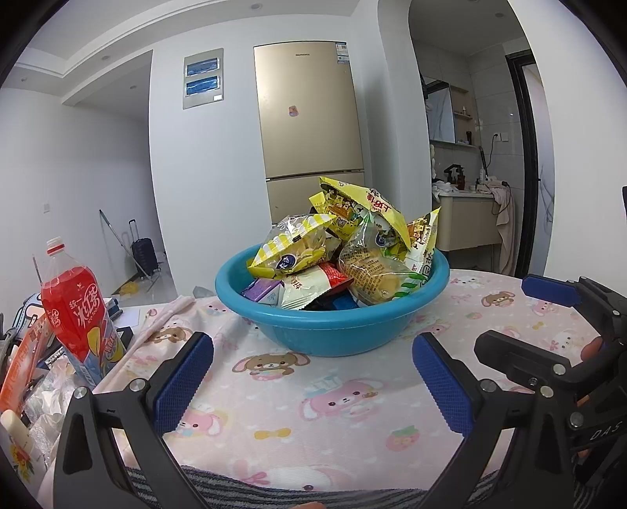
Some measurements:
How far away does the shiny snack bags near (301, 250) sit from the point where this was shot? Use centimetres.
27.2 cm
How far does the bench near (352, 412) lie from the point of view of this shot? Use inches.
8.1 in
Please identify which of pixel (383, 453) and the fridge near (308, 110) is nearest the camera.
pixel (383, 453)
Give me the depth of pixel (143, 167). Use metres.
2.759 m
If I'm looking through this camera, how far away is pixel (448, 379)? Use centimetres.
7.2 cm
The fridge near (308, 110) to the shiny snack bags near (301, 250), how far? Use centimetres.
108.7 cm
